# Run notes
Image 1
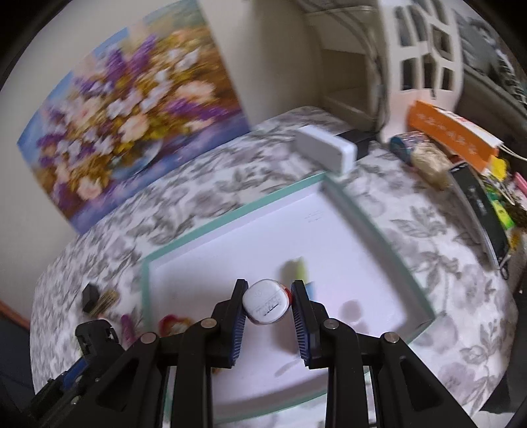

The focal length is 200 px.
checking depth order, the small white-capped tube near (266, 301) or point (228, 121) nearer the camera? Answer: The small white-capped tube near (266, 301)
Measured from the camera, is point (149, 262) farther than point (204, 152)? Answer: No
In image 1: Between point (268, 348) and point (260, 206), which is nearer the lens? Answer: Point (268, 348)
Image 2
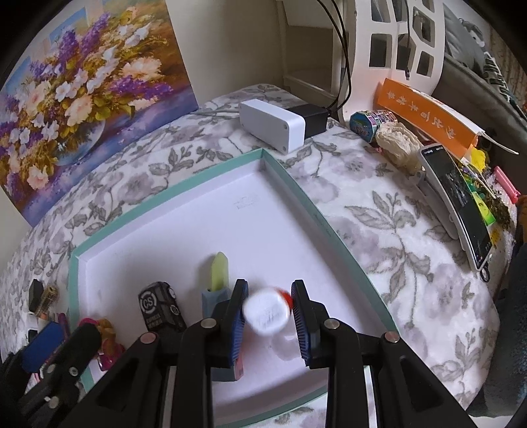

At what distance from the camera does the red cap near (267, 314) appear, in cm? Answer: 9.1 centimeters
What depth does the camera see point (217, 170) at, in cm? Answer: 20.6 centimeters
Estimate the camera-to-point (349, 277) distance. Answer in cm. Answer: 15.2 centimeters
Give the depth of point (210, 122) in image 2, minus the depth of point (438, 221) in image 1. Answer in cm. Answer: 10.8 centimeters
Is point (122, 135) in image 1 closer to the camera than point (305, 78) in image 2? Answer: Yes
